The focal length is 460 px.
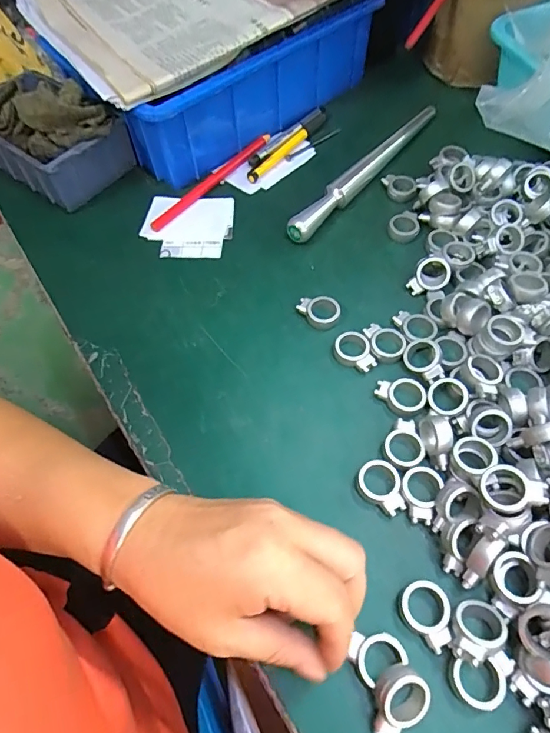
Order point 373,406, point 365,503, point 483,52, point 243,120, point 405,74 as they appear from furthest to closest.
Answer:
point 405,74, point 483,52, point 243,120, point 373,406, point 365,503

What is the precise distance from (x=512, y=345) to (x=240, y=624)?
0.247 m

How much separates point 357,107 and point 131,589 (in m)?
0.512

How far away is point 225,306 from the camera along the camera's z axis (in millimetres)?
367

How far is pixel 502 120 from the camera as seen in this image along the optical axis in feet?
1.220

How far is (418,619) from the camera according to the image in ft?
0.809

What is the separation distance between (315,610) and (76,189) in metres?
0.404

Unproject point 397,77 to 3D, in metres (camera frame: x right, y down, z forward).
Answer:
(0.141, -0.335, 0.530)

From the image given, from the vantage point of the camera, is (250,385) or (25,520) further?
(250,385)

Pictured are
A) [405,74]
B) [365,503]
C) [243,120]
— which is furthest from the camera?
[405,74]

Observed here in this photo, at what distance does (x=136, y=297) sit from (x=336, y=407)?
0.189 metres

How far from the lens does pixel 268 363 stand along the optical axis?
34.1 cm

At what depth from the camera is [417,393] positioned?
0.321 m

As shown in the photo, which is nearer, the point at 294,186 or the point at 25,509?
the point at 25,509

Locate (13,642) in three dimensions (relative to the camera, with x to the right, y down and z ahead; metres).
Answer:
(-0.100, 0.106, 0.176)

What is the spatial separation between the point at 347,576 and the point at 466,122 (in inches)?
19.21

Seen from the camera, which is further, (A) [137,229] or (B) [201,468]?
(A) [137,229]

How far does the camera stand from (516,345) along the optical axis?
0.314 m

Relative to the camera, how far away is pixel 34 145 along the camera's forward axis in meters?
0.415

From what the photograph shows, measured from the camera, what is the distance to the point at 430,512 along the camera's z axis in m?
0.275

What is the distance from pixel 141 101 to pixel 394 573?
392 mm

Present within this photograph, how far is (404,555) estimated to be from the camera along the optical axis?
0.889 ft

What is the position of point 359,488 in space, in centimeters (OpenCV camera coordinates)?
(5.4, 7.8, 29.1)
